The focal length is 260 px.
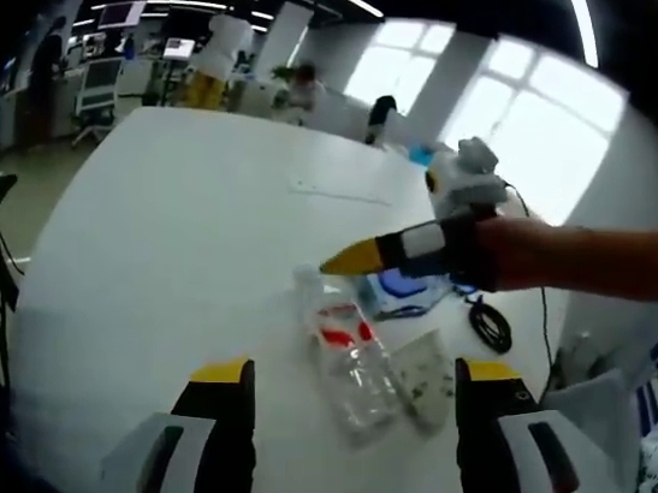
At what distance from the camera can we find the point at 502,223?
182 millimetres

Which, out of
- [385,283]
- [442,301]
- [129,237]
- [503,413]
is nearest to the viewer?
[503,413]

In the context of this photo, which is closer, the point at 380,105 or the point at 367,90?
the point at 380,105

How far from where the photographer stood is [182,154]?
0.45m

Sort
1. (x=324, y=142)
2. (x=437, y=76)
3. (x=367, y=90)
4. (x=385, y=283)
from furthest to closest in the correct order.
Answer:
(x=367, y=90), (x=437, y=76), (x=324, y=142), (x=385, y=283)

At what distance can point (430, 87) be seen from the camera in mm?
2664

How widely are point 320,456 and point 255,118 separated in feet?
3.34

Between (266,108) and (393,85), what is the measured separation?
1.88 m

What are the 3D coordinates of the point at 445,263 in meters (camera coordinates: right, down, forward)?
(0.102, 0.015, 0.207)

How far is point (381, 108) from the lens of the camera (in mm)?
1881

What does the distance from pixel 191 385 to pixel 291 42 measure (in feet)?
19.68

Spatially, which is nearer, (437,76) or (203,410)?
(203,410)

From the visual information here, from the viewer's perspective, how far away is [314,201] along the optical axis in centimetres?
49.2

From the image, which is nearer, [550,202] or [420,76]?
[550,202]

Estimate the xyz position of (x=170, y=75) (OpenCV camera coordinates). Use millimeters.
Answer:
(-2075, -2184, 2233)

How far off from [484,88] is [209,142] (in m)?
3.02

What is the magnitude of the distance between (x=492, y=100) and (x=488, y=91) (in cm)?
12.5

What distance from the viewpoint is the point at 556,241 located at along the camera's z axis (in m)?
0.16

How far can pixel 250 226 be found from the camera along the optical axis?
35.7 centimetres

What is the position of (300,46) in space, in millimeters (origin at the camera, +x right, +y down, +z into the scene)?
(-758, -4568, 4491)

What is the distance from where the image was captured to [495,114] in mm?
2082

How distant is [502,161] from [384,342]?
2698 millimetres

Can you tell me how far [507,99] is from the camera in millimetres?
1923
